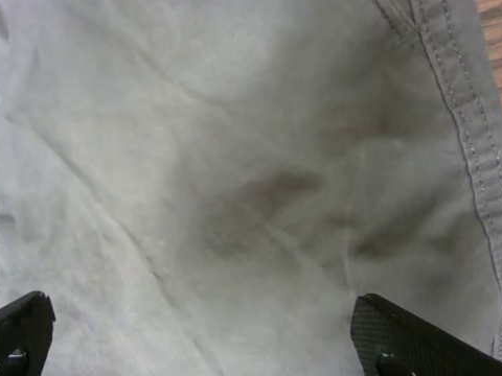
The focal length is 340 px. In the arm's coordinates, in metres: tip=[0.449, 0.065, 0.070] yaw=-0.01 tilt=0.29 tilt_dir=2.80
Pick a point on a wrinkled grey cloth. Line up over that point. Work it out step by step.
Wrinkled grey cloth: pixel (208, 166)
Where the gripper would land: (245, 208)
Error right in the image: about -0.018 m
Error up in the image: about 0.020 m
Image right, in the arm's axes = (cos(yaw), sin(yaw)) = (cos(-0.01), sin(-0.01)) = (1.000, -0.010)
Image up, in the arm's axes = (-sin(yaw), cos(yaw)) = (0.010, 1.000)
Move = error right * image right + error up * image up = -0.018 * (1.000, -0.010) + 0.020 * (0.010, 1.000) = (-0.018, 0.020) m
Target = tip + move = (0.449, 0.065) + (-0.018, 0.020) = (0.431, 0.085) m
Length of the move = sqrt((-0.018)^2 + 0.020^2) = 0.027 m
Already lined up (within 0.02 m)? 0.027 >= 0.02, so no
